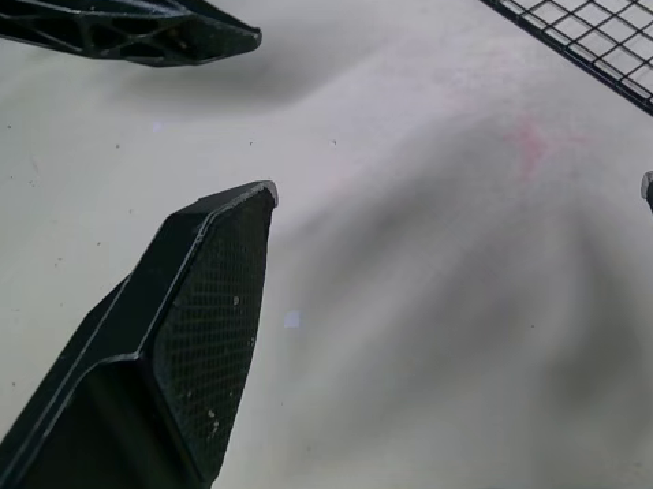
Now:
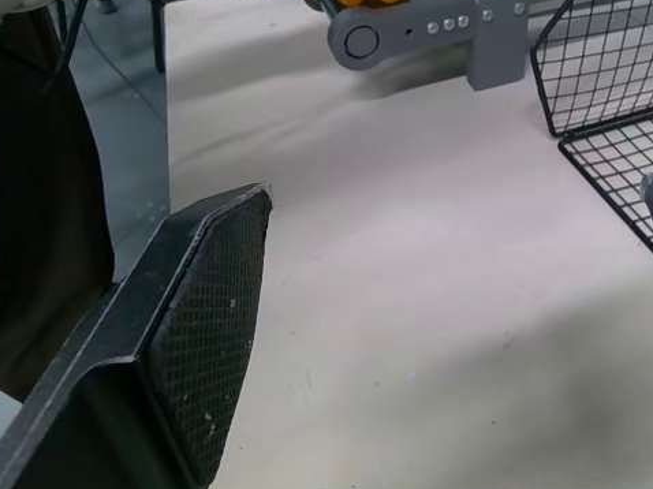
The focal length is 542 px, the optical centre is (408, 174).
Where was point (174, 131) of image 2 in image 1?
out of view
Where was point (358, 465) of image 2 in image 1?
[101, 224]
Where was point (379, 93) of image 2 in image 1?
out of view
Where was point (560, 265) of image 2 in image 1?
out of view
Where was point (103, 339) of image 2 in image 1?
on the gripper
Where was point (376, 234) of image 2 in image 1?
hidden
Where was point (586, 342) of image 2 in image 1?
[345, 48]
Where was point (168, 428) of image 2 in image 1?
on the gripper
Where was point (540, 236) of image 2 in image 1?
out of view
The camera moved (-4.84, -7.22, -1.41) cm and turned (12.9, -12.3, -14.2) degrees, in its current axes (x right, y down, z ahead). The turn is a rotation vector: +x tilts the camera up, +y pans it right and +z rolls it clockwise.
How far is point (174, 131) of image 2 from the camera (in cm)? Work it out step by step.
Match in image 1: out of view, so can't triangulate
Depth by eye ≈ 38.1 cm
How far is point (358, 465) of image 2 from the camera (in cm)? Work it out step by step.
Match in image 1: (101, 224)
Lens distortion: small
Without the rotation = (101, 224) rotated by (-12.9, 12.3, 14.2) degrees = (216, 280)
Shift in y = 280 − 465 = -185 px
Pixels from centre = 280 − 174 = 106 px
Depth = (focal length × move down − pixels from centre × move ahead) / shift = (542 × (-7.22) − 106 × (-1.41)) / (-185) = (-3913.24 − (-149.46)) / (-185) = -3763.78 / (-185) = 20.3 cm
